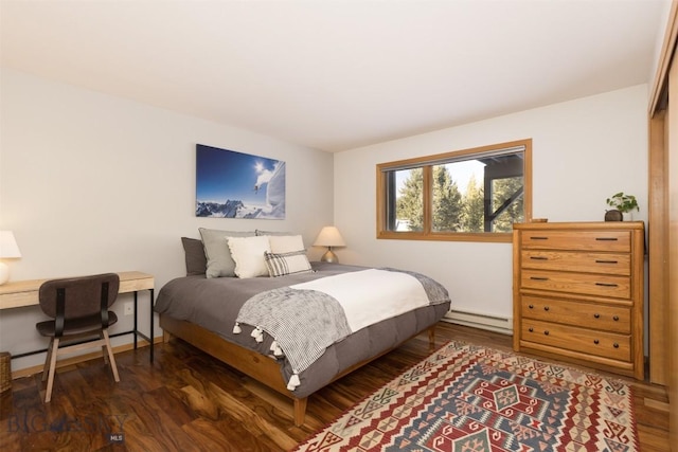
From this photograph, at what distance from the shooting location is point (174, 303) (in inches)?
111

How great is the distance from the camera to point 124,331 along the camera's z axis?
2965mm

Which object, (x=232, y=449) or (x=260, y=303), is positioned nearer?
(x=232, y=449)

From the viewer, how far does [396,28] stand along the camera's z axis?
1.92 m

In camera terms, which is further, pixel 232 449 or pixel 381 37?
pixel 381 37

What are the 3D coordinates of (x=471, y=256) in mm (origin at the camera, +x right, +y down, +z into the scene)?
(1506, 348, 3658)

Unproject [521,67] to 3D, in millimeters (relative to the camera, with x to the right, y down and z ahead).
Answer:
(1352, -1176, 2389)

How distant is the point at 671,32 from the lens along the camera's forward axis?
1.50 metres

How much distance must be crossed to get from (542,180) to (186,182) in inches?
143

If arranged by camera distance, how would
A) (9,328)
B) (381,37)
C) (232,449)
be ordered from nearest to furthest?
(232,449)
(381,37)
(9,328)

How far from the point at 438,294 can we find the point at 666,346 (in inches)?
61.4

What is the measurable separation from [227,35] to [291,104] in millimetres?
1123

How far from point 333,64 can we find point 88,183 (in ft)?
7.52

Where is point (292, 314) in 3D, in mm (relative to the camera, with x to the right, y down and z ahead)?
(-272, 526, 1907)

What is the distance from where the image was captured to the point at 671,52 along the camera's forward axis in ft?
5.27

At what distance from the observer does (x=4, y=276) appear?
223cm

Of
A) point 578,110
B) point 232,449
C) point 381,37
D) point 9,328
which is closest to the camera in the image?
point 232,449

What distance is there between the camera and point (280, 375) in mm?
1921

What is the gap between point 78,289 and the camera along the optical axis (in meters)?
2.14

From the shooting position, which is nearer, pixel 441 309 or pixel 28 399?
pixel 28 399

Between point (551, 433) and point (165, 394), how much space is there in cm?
236

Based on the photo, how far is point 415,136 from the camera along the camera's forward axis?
163 inches

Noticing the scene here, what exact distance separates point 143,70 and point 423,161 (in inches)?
120
